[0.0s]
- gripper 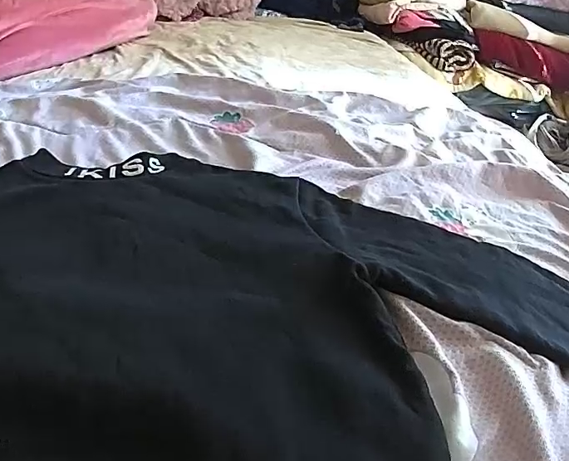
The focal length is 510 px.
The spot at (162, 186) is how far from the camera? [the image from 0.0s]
44.0 centimeters

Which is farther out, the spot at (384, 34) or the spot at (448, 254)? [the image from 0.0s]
The spot at (384, 34)

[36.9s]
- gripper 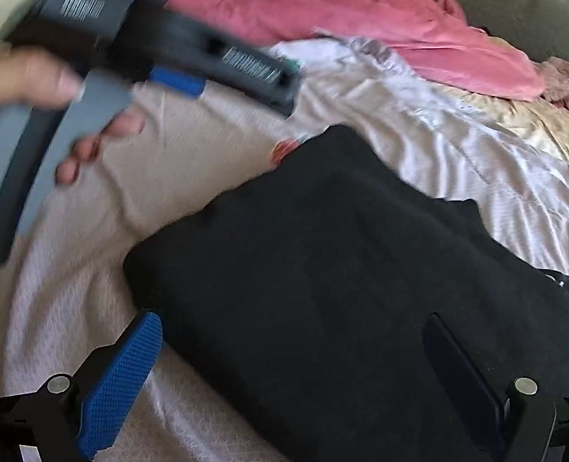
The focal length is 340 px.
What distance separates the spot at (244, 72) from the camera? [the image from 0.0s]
95.5 centimeters

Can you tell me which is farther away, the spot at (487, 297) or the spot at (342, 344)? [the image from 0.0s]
The spot at (487, 297)

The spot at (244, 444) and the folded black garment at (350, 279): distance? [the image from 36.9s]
10.7 centimeters

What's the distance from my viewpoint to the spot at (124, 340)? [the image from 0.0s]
27.0 centimeters

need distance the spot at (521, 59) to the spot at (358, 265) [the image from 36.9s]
109.2 centimeters

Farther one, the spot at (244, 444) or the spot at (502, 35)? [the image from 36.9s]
The spot at (502, 35)

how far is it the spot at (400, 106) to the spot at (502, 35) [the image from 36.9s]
163.0 centimeters

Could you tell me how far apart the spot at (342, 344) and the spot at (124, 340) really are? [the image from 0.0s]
12.8 centimeters

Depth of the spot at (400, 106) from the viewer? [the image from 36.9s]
41.5 centimeters

